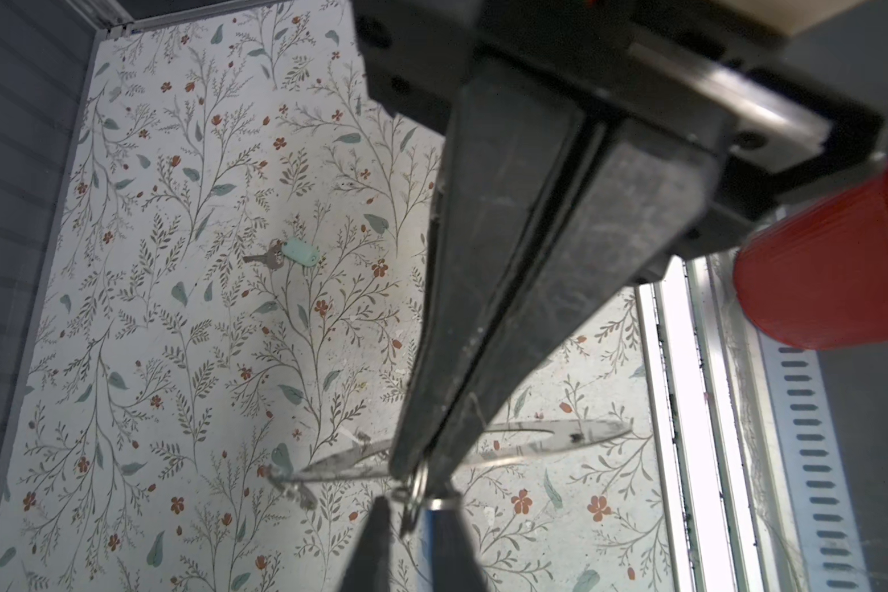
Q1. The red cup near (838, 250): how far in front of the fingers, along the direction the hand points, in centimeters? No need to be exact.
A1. Approx. 17 cm.

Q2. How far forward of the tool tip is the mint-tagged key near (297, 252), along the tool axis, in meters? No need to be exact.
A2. 0.35 m ahead.

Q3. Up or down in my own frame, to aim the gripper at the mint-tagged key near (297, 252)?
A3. The gripper should go down.

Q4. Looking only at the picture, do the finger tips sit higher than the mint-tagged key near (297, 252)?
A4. No.

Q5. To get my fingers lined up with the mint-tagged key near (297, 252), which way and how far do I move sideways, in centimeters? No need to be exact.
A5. My estimate is 12 cm to the left.

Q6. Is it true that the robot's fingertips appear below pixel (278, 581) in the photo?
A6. No.

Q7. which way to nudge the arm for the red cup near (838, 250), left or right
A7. That's right.

